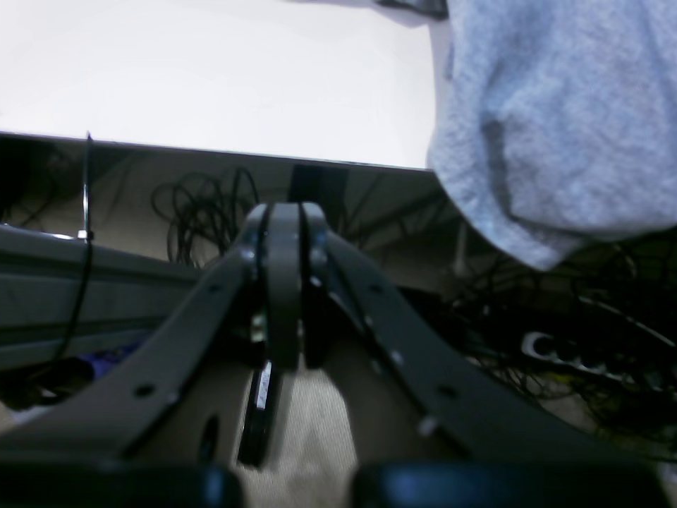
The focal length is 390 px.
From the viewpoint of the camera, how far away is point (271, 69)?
236 mm

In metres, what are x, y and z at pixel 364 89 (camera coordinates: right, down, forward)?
(0.015, -0.098, 0.232)

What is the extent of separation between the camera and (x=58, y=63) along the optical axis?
0.25 meters

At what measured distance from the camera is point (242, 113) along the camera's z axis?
0.23m

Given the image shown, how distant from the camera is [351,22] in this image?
23.5 centimetres

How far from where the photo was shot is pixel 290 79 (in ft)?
0.77

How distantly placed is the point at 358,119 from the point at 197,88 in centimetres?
10.4

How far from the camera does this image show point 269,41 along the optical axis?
23.8cm

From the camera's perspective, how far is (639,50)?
0.19 metres

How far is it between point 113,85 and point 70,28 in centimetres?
5.5

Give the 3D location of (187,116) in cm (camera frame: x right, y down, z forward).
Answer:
(-9.5, -8.7, 23.8)

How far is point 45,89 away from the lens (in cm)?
24.8

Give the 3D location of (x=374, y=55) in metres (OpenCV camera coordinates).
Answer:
(0.021, -0.119, 0.233)

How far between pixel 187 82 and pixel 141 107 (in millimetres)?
34

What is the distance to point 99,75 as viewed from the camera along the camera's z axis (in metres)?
0.25
